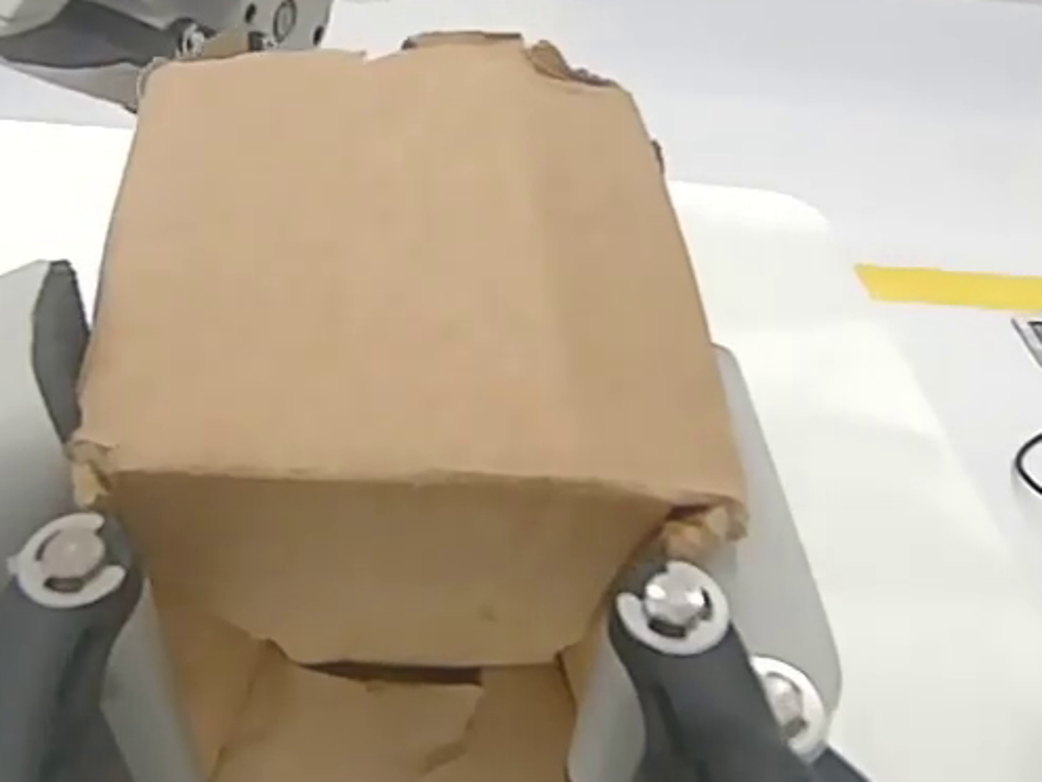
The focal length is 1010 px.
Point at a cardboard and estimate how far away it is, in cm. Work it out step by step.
Location: (398, 368)
Endpoints: (72, 456), (738, 456)
Span in pixels = 738 - 72 = 666 px
Actual span ≈ 6.5 cm
Depth = focal length · actual span / span in pixels = 1010 · 6.5 / 666 = 9.9 cm
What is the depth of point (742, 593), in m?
0.097
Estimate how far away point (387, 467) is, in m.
0.095
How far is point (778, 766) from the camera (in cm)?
7.6
